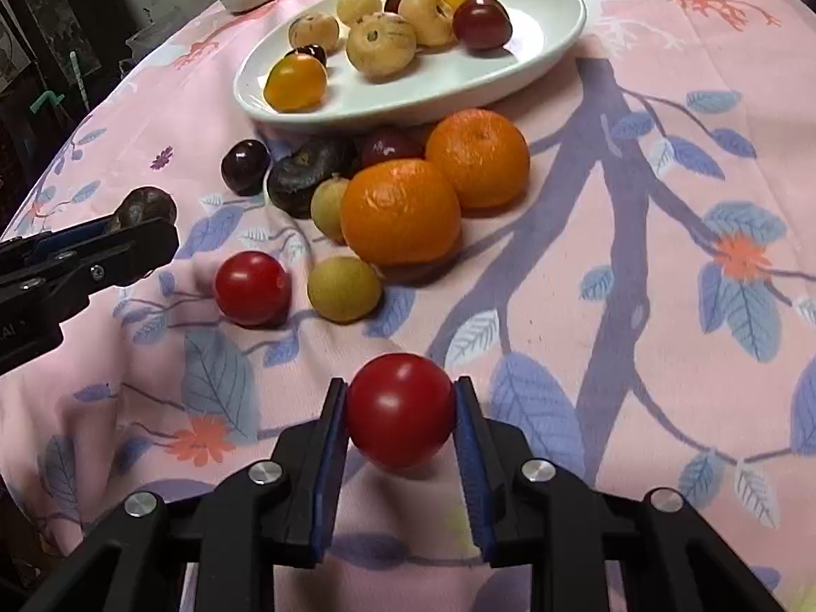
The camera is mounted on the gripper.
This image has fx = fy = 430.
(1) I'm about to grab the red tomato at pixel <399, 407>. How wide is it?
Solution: 29 millimeters wide.
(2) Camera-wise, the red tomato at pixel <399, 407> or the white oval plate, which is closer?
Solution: The red tomato is the nearer one.
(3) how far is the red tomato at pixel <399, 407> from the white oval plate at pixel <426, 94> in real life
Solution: ~148 millimeters
